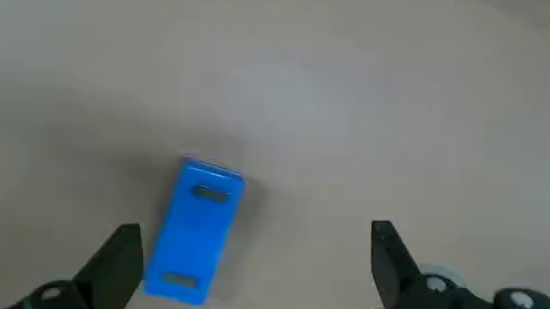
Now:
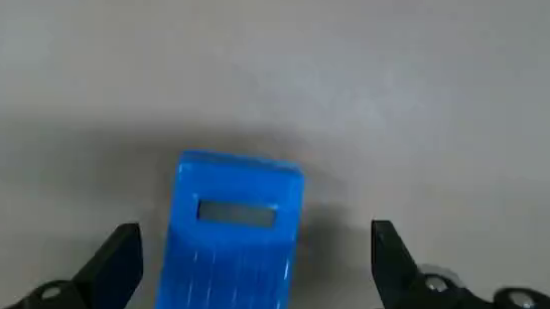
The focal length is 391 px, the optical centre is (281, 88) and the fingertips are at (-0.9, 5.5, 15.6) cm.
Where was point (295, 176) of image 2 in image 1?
[239, 180]
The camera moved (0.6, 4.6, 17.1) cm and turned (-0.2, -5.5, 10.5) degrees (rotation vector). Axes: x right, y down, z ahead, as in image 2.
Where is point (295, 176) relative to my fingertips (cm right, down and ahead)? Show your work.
Same point in image 1: (239, 180)
Lens distortion: small, but the shift is too small to rely on once the turn is undone
Depth ≈ 15.3 cm
Right of the camera = (x - centre x) × depth / focal length = (295 - 281) × 15.3 / 391 = 0.5 cm
Down from the camera = (y - centre y) × depth / focal length = (176 - 88) × 15.3 / 391 = 3.4 cm
From the fingertips = (right, down, depth) - fingertips = (0.5, 3.4, 15.3) - (-0.9, 5.5, 15.6) = (1.4, -2.1, -0.3) cm
If I closed now, would that point be between the fingertips? no
